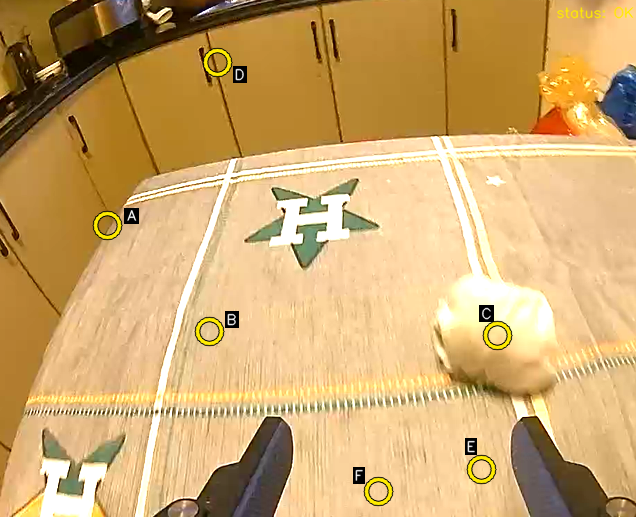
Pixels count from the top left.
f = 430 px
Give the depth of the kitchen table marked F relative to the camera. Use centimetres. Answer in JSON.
{"value_cm": 17.8}
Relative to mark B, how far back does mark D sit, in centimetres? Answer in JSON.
{"value_cm": 101.2}
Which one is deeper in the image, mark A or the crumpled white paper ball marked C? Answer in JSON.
{"value": "mark A"}
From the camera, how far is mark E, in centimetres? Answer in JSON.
{"value_cm": 17.4}
